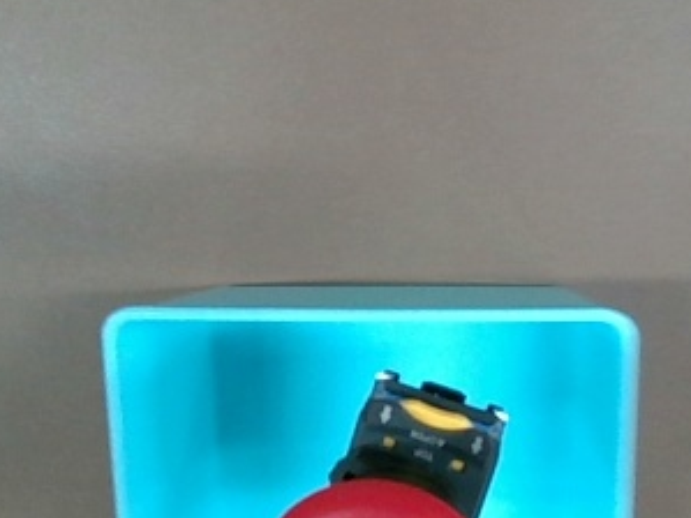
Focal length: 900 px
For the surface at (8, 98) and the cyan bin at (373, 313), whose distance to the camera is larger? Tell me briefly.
The surface at (8, 98) is further away.
